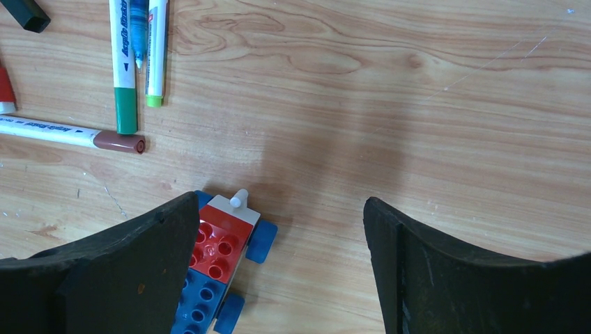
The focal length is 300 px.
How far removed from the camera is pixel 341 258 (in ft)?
0.683

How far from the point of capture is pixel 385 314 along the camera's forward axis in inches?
4.57

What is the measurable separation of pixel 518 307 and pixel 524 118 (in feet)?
0.547

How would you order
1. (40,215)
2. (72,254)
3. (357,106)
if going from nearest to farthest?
(72,254) < (357,106) < (40,215)

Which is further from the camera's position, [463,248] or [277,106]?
[277,106]

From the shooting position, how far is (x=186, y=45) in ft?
0.622

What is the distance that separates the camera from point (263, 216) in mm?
208

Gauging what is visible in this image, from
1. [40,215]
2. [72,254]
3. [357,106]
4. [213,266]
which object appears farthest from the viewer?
[40,215]

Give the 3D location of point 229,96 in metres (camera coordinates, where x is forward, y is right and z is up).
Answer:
(0.193, -0.041, 0.045)

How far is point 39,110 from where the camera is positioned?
0.212 m

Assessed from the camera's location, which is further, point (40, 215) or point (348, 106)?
point (40, 215)

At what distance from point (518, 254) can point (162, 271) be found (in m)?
0.213

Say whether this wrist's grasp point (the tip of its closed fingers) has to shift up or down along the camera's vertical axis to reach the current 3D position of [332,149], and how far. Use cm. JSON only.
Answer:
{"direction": "up", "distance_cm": 2.8}

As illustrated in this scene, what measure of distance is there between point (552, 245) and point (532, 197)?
36 millimetres

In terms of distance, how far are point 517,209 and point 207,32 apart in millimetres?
225

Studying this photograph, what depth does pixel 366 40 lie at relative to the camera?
176 millimetres

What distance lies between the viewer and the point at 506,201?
0.611 ft

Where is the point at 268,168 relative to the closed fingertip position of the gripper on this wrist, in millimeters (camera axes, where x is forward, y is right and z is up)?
(51, -10, 16)

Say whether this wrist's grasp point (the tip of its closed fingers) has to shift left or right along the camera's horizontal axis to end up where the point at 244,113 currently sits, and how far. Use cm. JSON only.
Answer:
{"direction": "left", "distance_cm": 2.5}

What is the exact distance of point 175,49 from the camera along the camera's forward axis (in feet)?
0.627

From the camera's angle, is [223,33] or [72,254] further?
[223,33]

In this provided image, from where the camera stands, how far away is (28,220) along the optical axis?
23.3 centimetres

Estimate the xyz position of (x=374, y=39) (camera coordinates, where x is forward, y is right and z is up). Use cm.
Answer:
(17.6, 4.9, 7.5)

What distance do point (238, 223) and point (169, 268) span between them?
64 millimetres

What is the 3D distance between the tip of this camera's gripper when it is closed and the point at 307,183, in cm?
5.3

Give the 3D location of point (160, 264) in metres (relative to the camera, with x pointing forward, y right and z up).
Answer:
(0.106, -0.047, -0.035)

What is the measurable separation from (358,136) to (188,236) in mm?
116
